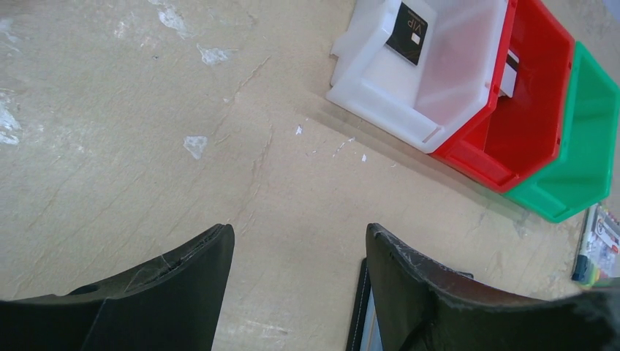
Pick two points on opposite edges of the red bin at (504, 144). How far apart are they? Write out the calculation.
Physical size ~ 18.8 cm
Edges: (480, 182), (561, 25)
Size in pixels = sqrt((561 - 480)**2 + (182 - 25)**2) = 177 px
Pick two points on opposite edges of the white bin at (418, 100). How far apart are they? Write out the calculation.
Physical size ~ 13.8 cm
Edges: (333, 49), (490, 81)
Size in pixels = sqrt((490 - 333)**2 + (81 - 49)**2) = 160 px
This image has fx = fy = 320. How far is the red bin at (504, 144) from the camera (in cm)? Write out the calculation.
Depth = focal length * physical size / size in pixels = 320 * 18.8 / 177 = 34.0 cm
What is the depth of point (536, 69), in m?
0.361
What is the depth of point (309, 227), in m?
0.269
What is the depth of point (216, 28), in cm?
23.7
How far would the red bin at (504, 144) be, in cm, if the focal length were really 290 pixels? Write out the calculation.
Depth = focal length * physical size / size in pixels = 290 * 18.8 / 177 = 30.8 cm
